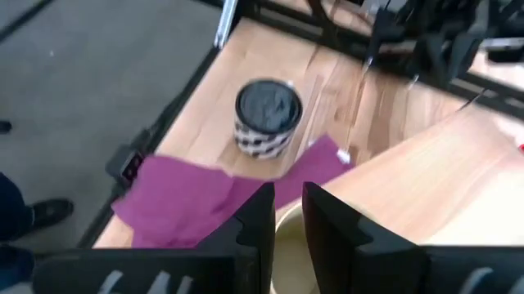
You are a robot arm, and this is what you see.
> To grasp the black-and-white mug, what opening width is needed (millimetres)? Return JSON.
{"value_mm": 94}
